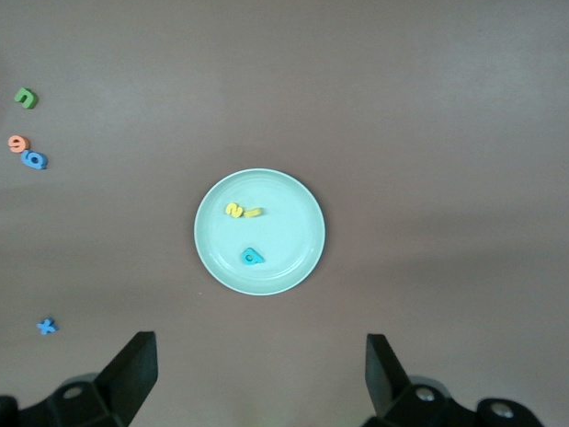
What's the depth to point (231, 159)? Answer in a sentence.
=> It's 54.7 centimetres away.
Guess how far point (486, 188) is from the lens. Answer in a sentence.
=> It's 54.4 centimetres away.
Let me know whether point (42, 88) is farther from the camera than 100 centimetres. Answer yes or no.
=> no
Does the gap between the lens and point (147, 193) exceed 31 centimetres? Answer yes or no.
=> yes
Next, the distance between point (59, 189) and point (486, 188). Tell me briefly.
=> Close to 67.2 centimetres.
